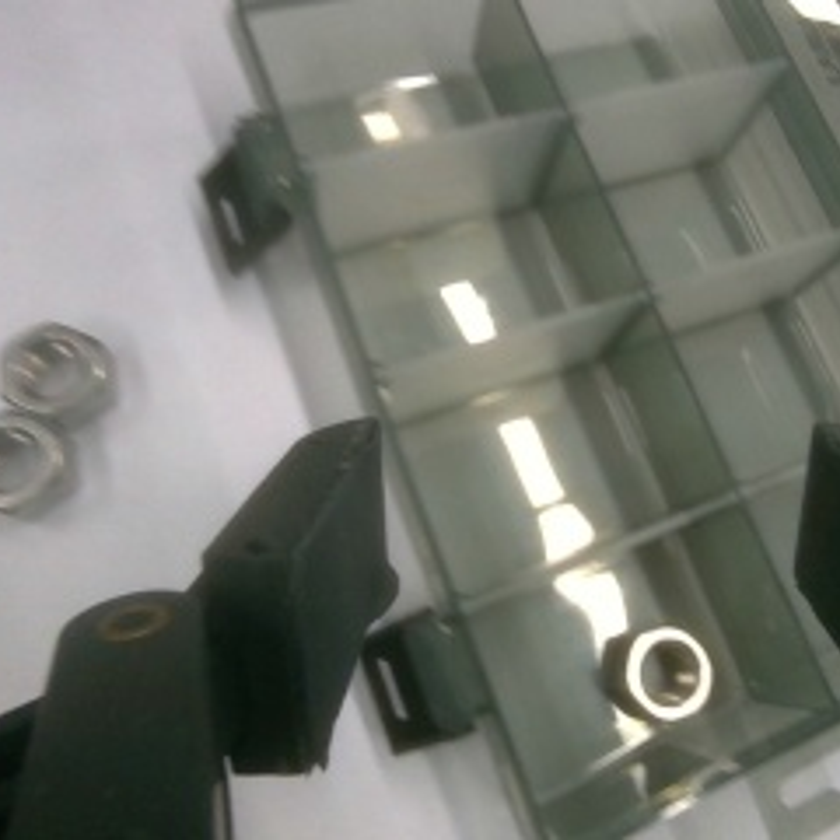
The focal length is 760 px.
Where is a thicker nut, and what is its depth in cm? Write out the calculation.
Pixel: (54, 358)
Edges: (45, 414), (69, 330)
Span in pixels = √((69 − 45)² + (414 − 330)²) = 87 px
Real span ≈ 2.0 cm
Distance = focal length × real span ÷ span in pixels = 760 × 2.0 ÷ 87 = 17.5 cm
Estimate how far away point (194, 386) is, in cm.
18.4
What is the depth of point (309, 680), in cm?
7.0
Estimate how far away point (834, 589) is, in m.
0.091
